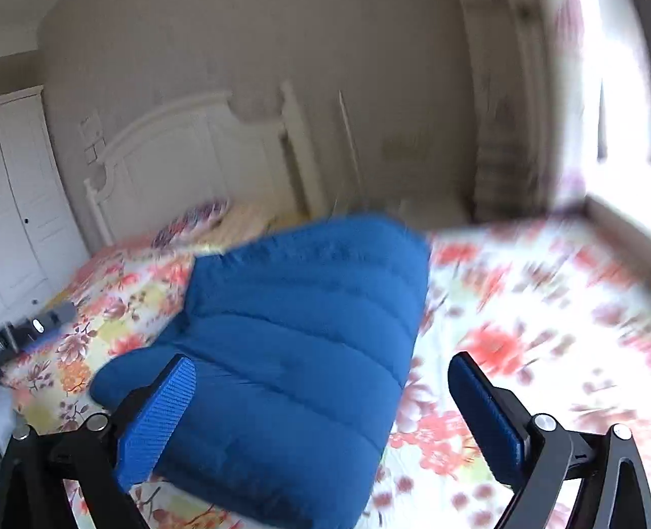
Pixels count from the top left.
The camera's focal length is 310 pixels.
Question: Pixel <418, 28> and pixel <148, 407>: which of them is farther from the lens?
Answer: Pixel <418, 28>

Question: Need depth of pixel <266, 419> from the camera.
Answer: 15.9 centimeters

Question: Quick one: pixel <424, 510> nearer the lens than pixel <200, 174>? True or false?
Answer: True

